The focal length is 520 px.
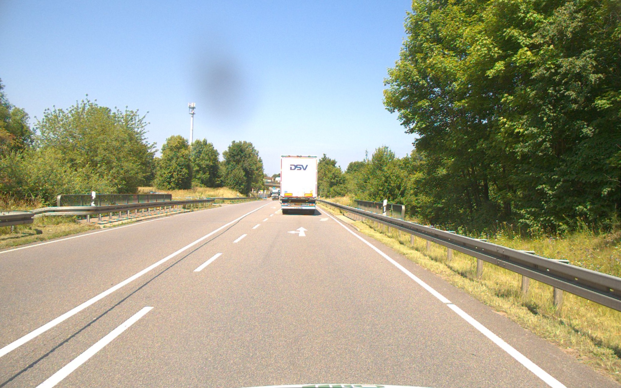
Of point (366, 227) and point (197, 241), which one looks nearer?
point (197, 241)

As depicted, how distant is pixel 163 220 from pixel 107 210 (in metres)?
4.12

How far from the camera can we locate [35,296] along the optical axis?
743cm

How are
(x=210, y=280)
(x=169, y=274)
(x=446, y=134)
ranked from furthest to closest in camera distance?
(x=446, y=134) > (x=169, y=274) > (x=210, y=280)

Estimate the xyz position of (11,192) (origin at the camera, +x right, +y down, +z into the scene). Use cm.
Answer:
(-1230, 7, 2110)

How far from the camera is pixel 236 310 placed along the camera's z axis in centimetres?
676

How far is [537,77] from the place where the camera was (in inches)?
582

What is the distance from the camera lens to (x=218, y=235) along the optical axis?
58.8 feet

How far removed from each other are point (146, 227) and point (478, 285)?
15.8 m

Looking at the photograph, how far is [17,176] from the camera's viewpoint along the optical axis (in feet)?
73.7

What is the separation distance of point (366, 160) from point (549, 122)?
4187 centimetres

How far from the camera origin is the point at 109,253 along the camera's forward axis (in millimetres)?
12695

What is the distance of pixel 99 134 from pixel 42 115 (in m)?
4.77

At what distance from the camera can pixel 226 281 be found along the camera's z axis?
8751 mm

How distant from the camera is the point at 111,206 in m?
26.3

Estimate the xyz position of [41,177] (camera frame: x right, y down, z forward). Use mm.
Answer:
(-11544, -550, 21960)

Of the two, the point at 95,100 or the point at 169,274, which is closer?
the point at 169,274

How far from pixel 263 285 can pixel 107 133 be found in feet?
115

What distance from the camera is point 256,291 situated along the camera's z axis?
314 inches

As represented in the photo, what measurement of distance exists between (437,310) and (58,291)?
5534 millimetres

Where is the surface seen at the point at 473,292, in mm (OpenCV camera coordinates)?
(2472, 1510, 8156)

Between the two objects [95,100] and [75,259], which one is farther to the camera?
[95,100]

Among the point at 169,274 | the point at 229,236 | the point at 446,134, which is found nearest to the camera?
the point at 169,274
